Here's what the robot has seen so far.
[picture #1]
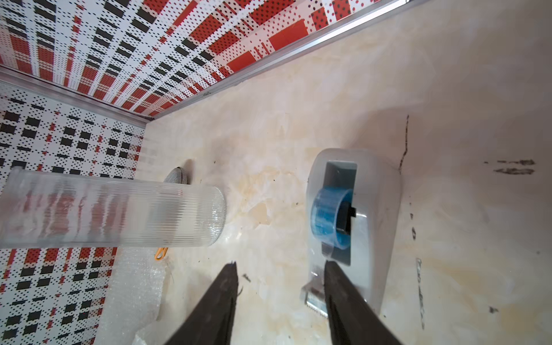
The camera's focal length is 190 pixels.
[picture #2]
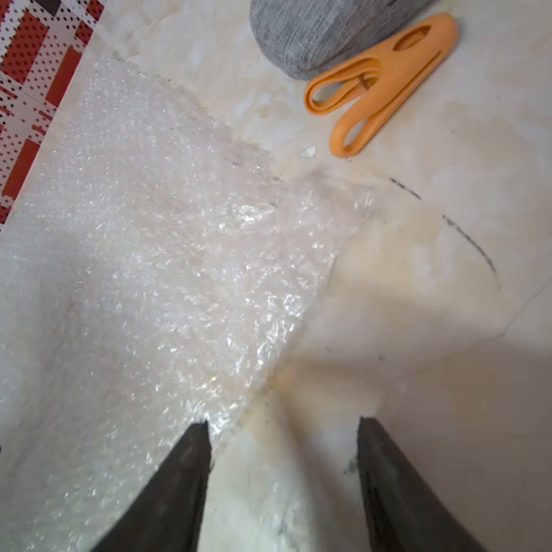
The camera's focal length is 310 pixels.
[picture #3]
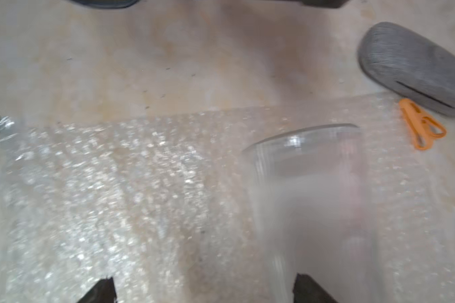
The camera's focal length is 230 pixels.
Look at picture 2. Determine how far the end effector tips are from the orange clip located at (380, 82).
5.0 inches
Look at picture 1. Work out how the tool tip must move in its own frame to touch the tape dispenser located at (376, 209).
right: 2.4 inches; up: 0.5 inches; forward: 1.5 inches
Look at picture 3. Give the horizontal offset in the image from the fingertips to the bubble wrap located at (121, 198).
left: 2.7 inches
